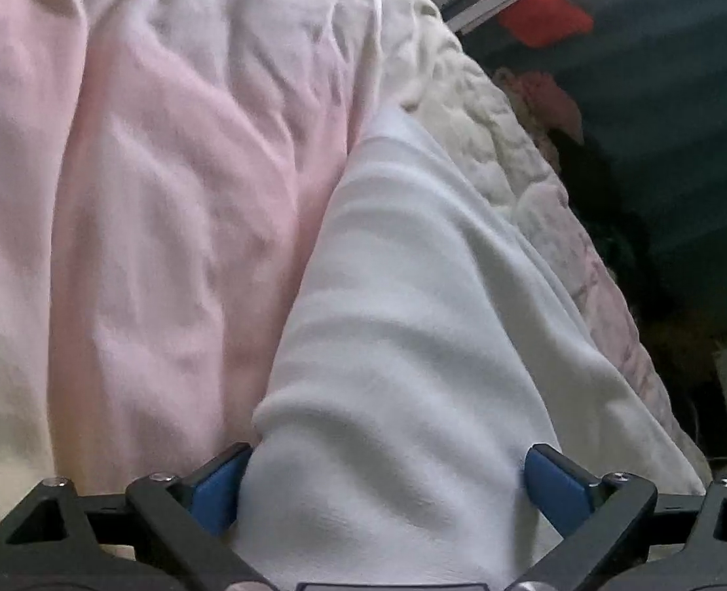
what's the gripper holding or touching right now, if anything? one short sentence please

a piece of white fabric is between its fingers.

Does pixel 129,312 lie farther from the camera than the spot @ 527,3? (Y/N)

N.

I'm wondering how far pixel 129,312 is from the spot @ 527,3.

47.4 inches.

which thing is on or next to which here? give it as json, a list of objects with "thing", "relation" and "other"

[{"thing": "white cloth", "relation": "on", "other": "pink and cream bedding"}, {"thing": "dark area", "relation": "next to", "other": "pink and cream bedding"}]

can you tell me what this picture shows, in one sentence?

a close-up from a gripper camera of a white cloth bunched up on pale pink and cream bedding, with a dark area off to the right.

